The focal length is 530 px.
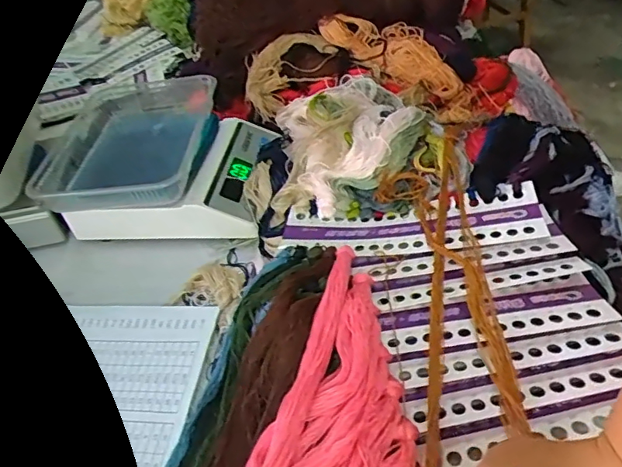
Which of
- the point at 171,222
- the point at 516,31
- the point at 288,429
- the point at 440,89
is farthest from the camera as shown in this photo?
the point at 516,31

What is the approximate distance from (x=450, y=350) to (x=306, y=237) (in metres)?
0.18

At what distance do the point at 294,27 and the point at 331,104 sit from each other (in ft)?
0.53

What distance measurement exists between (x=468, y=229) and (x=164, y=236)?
0.35m

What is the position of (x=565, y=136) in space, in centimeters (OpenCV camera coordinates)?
(28.7, -10.9, 59.3)

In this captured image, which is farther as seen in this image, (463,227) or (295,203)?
(295,203)

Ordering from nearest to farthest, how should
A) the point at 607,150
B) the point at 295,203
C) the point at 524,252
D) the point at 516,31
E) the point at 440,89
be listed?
1. the point at 524,252
2. the point at 295,203
3. the point at 440,89
4. the point at 607,150
5. the point at 516,31

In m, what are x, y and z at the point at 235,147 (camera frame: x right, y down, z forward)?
(-0.096, -0.110, 0.670)

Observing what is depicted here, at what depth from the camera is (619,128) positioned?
5.241ft

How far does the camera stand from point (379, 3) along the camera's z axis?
2.353 feet

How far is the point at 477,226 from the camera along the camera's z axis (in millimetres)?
476

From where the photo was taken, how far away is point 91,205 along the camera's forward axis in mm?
561

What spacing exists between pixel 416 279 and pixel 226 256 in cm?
24.4

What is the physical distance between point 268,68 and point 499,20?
4.691ft

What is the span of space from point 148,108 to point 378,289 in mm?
438

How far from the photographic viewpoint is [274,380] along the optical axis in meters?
0.40

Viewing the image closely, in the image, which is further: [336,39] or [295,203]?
[336,39]

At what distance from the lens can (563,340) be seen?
38.0 centimetres

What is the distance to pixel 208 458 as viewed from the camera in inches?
15.50

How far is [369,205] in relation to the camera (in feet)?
1.79

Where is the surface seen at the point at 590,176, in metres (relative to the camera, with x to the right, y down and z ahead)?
(0.291, -0.059, 0.548)

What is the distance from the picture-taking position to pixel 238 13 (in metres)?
0.72

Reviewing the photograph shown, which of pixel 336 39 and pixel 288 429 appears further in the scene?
pixel 336 39
